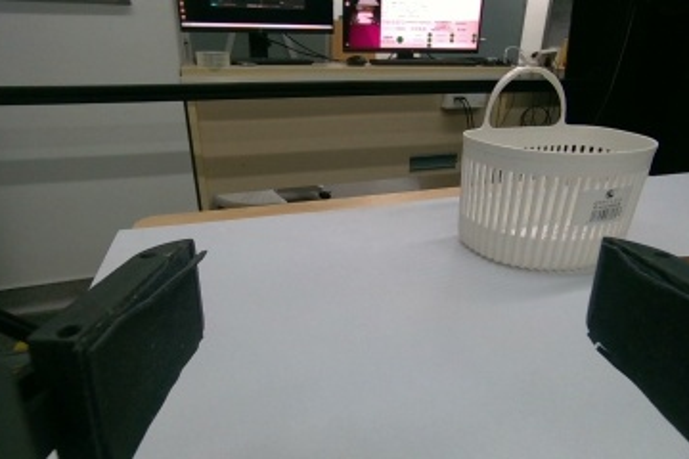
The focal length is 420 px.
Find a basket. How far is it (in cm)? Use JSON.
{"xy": [552, 176], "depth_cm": 30.9}
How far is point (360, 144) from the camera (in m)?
1.552
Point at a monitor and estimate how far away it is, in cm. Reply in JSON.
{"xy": [406, 27], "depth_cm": 173.1}
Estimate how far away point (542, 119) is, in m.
1.699
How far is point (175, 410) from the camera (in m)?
0.209
